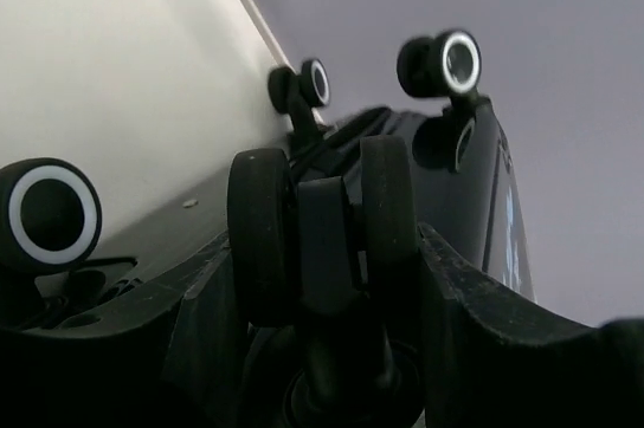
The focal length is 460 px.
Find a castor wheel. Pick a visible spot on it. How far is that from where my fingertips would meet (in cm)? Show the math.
Where the fingertips would meet: pixel (333, 234), depth ≈ 14.9 cm
Castor wheel: pixel (262, 225), depth ≈ 12.7 cm
Ahead = object depth − fingertip depth = 12.7 − 14.9 = -2.2 cm
Right of the fingertips ≈ -1.9 cm
Down from the fingertips ≈ -0.5 cm
Straight-line distance = √(ahead² + right² + down²) = √((-2.2)² + (-1.9)² + (-0.5)²) = 2.9 cm
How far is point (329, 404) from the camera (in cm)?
13.3
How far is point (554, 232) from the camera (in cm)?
74.4
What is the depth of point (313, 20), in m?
0.52
